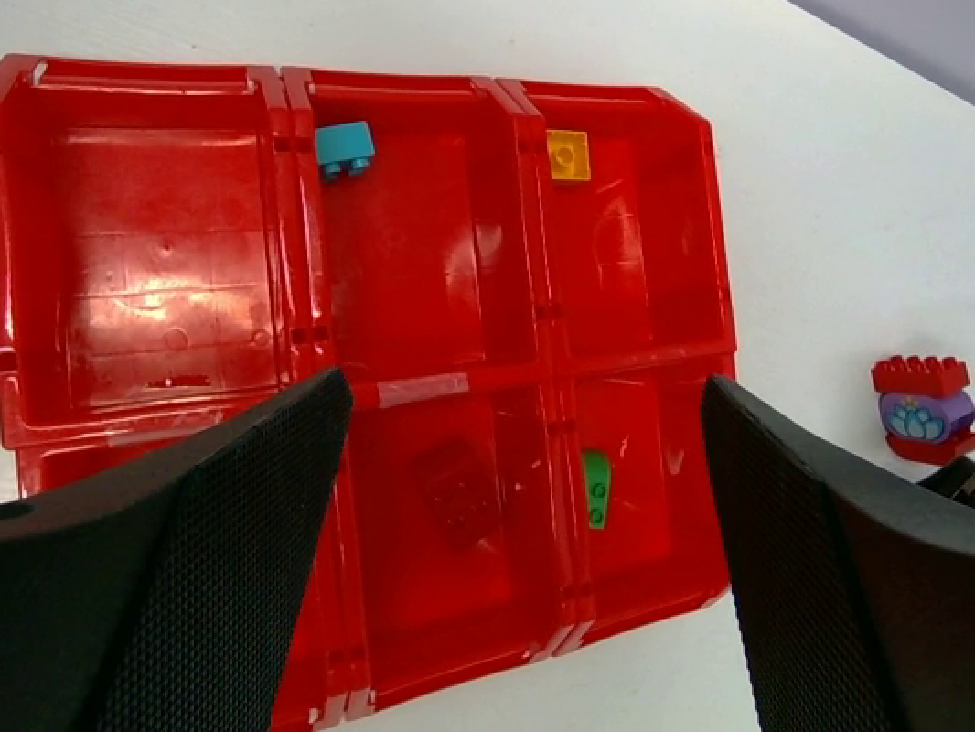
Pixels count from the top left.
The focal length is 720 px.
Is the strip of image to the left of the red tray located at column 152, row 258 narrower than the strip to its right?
yes

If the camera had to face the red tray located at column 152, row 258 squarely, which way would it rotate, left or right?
left

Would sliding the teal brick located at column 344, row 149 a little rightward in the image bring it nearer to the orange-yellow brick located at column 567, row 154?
yes

